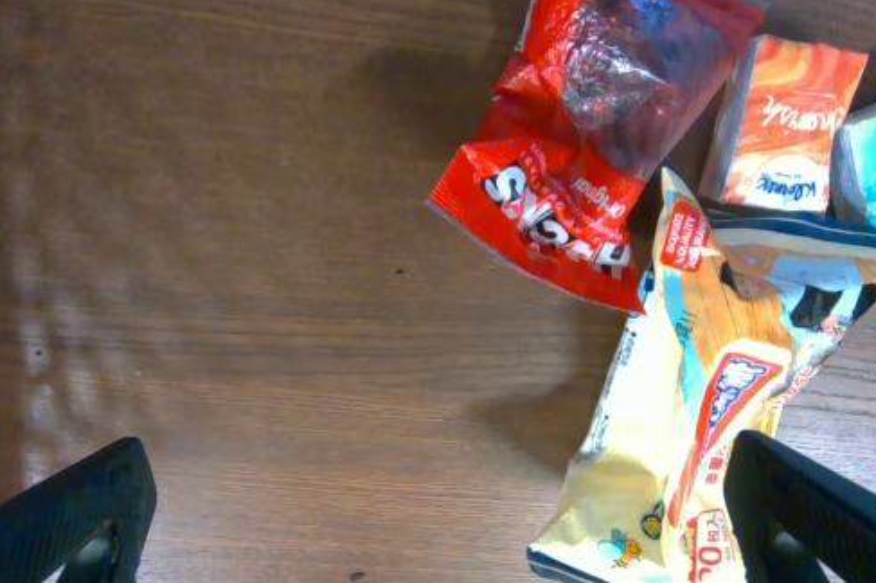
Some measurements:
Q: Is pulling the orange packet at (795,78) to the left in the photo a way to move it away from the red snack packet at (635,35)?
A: no
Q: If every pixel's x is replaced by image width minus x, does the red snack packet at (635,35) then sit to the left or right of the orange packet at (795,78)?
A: right
